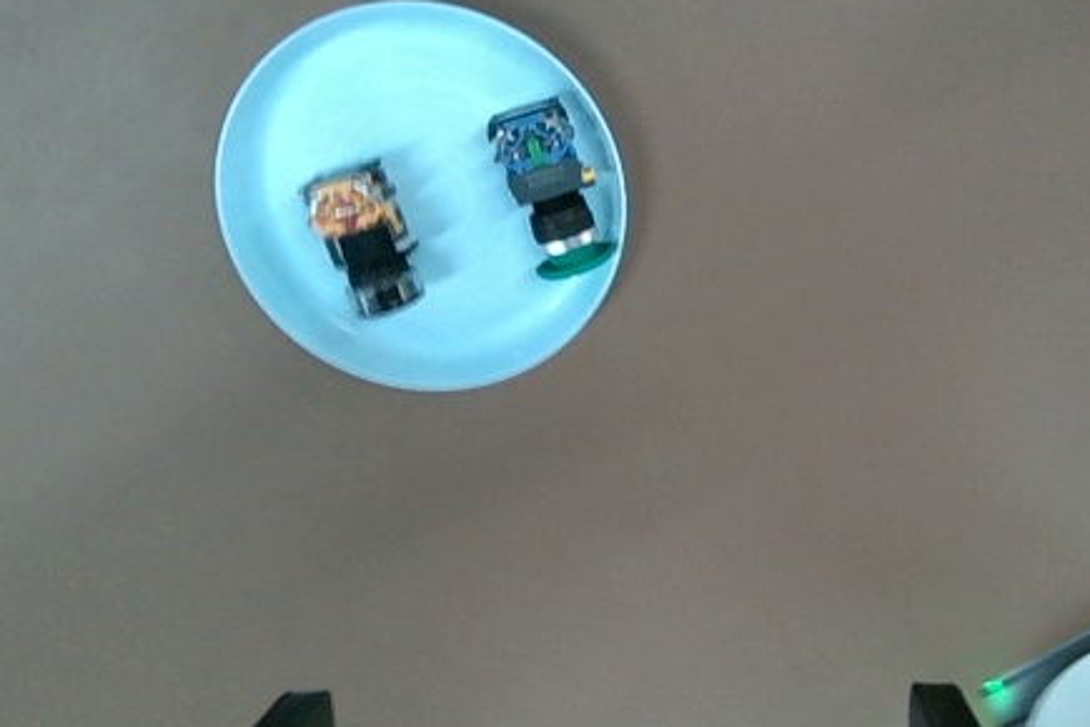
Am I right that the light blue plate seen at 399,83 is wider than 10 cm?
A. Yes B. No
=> A
